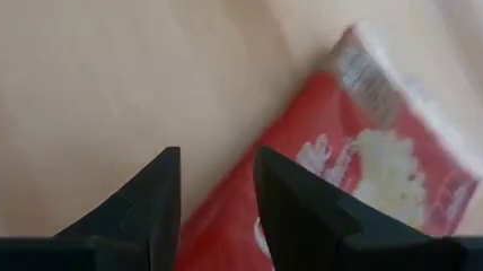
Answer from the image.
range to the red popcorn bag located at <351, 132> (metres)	0.155
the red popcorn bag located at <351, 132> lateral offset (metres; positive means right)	0.059
